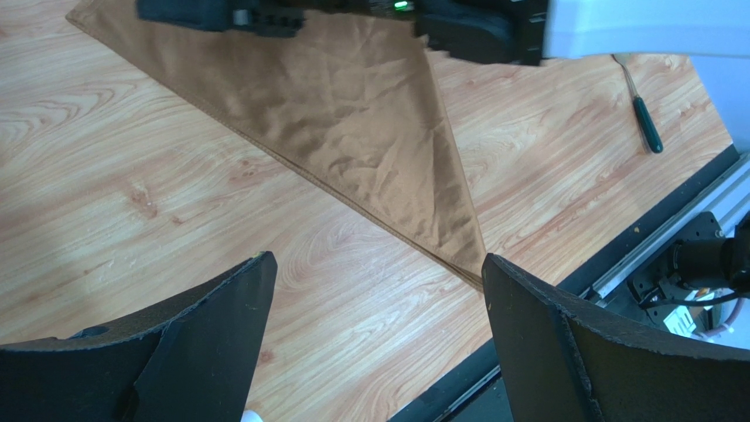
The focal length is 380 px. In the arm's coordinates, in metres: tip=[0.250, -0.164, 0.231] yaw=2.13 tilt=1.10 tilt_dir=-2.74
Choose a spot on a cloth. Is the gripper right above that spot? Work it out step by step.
Cloth: at (326, 94)
Spot straight below the gripper: (306, 279)
Offset right in the image ~ 0.010 m
Offset up in the image ~ 0.189 m
Image right, in the arm's axes = (cos(yaw), sin(yaw)) = (cos(2.13), sin(2.13)) = (-0.531, 0.848)
Image up, in the arm's axes = (-sin(yaw), cos(yaw)) = (-0.848, -0.531)
Move = offset right * image right + offset up * image up = 0.010 * (-0.531, 0.848) + 0.189 * (-0.848, -0.531) = (-0.166, -0.092) m
New position = tip + move = (0.250, -0.164) + (-0.166, -0.092) = (0.084, -0.256) m
Length of the move = sqrt((-0.166)**2 + (-0.092)**2) = 0.190 m
Lined up (within 0.02 m)? 0.190 >= 0.02, so no
